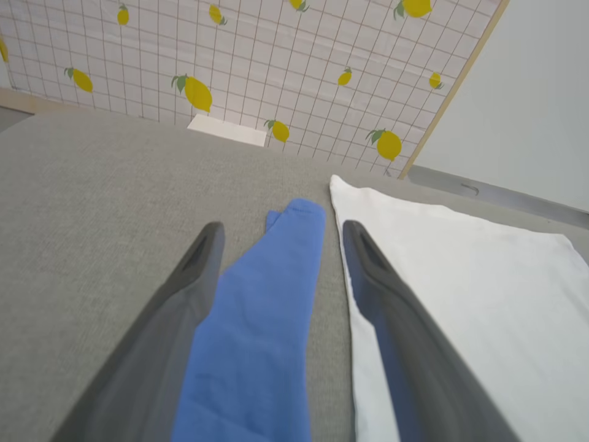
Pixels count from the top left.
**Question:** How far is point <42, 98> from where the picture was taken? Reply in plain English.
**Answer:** I'd say 85cm.

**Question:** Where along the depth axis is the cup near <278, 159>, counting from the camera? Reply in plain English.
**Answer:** I can't find the cup in this picture.

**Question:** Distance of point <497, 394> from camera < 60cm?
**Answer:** Yes.

